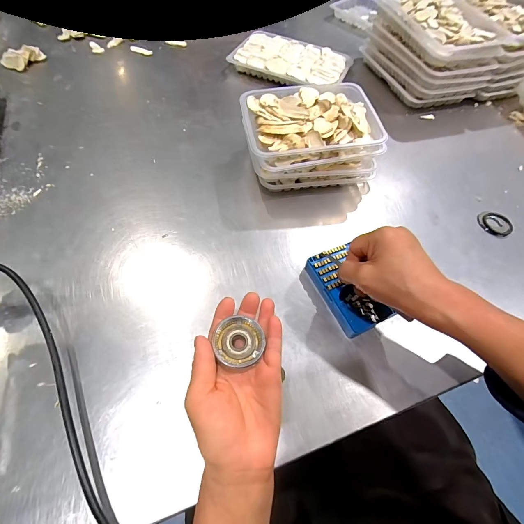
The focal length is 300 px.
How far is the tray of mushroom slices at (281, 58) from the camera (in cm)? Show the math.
Edge pixels: (235, 48), (345, 76)
Actual size: about 23.9 cm
Size in the image = sqrt((345 - 235)^2 + (76 - 48)^2) = 114 px
Depth = focal length * actual size / size in the image = 300 * 23.9 / 114 = 62.9 cm
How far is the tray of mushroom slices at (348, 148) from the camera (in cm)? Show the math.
Edge pixels: (244, 133), (377, 114)
Actual size: about 19.1 cm
Size in the image = sqrt((377 - 244)^2 + (133 - 114)^2) = 134 px
Depth = focal length * actual size / size in the image = 300 * 19.1 / 134 = 42.8 cm
